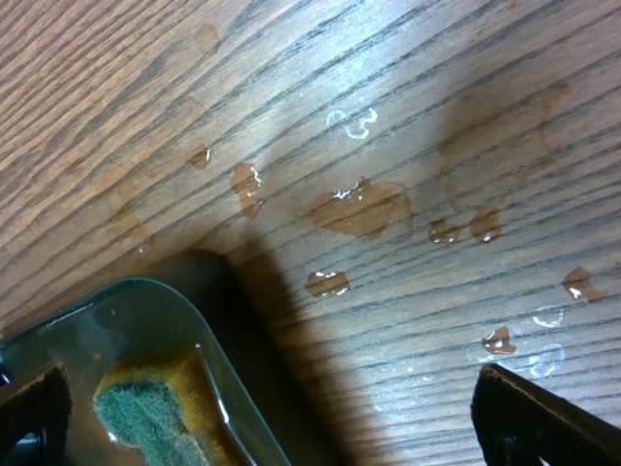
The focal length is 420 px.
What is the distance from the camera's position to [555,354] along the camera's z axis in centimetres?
16.3

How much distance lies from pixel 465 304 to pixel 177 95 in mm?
137

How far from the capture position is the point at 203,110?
160mm

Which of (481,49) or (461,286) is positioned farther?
(461,286)

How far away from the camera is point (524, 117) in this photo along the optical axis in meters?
0.138

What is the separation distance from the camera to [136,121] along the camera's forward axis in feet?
0.551

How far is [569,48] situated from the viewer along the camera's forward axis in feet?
0.426

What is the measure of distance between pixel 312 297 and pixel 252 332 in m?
0.029

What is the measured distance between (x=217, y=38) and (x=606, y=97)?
12.6 centimetres

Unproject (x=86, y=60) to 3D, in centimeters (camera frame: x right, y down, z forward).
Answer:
(-9.2, -7.1, 16.4)

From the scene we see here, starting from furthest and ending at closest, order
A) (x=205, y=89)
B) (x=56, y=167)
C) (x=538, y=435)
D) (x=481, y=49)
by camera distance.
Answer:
(x=56, y=167) > (x=205, y=89) > (x=481, y=49) > (x=538, y=435)

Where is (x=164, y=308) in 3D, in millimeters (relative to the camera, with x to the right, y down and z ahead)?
(-68, 35, 191)

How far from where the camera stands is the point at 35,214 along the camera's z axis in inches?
7.78

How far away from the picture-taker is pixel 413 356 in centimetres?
17.6

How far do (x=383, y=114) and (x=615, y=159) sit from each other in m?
0.071

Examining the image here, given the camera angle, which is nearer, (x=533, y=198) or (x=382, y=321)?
(x=533, y=198)

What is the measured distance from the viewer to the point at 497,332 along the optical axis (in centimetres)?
16.5

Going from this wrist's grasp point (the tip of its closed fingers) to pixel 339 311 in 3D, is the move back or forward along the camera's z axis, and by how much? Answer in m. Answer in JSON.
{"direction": "forward", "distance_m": 0.083}

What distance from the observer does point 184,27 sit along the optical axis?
151 millimetres

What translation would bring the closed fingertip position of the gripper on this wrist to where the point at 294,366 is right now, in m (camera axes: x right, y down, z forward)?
(0.002, 0.027, 0.098)

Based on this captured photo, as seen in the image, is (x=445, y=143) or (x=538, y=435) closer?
(x=538, y=435)

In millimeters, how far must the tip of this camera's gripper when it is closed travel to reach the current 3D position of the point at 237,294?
87

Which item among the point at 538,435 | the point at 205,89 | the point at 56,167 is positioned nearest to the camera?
the point at 538,435

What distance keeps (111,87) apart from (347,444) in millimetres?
192

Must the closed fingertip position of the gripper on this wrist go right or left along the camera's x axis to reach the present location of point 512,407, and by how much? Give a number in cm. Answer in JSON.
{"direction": "right", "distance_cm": 4.8}

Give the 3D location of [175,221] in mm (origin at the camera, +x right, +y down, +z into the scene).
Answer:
(-60, -5, 180)

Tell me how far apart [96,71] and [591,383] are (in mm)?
227
